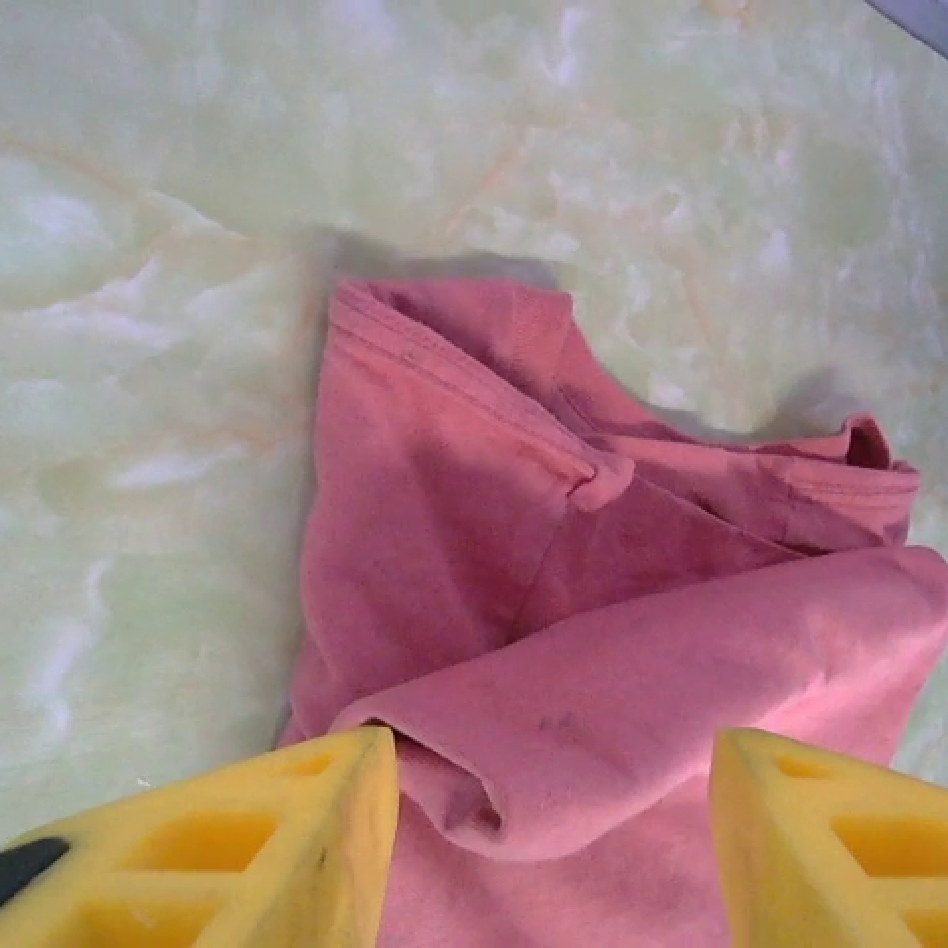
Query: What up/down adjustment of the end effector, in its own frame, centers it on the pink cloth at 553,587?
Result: down: 72 mm
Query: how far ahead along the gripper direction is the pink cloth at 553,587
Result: 120 mm
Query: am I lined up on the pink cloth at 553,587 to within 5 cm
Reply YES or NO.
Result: NO
